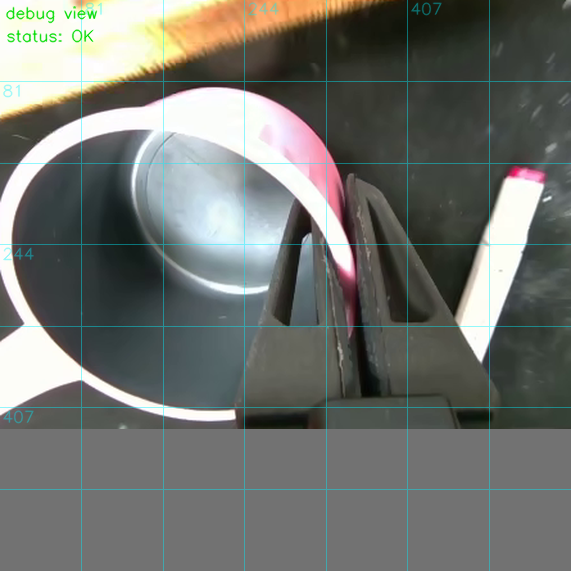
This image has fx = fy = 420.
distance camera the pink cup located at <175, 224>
0.119 m.

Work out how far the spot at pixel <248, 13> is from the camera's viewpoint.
0.157 m.

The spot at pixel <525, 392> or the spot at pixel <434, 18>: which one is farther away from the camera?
The spot at pixel <525, 392>.

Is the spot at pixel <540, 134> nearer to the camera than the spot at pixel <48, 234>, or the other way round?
The spot at pixel <48, 234>.

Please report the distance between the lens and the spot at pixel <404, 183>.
0.198 m.

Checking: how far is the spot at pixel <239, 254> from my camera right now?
0.121 m.

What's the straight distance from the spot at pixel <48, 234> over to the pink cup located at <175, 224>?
0.034 m.

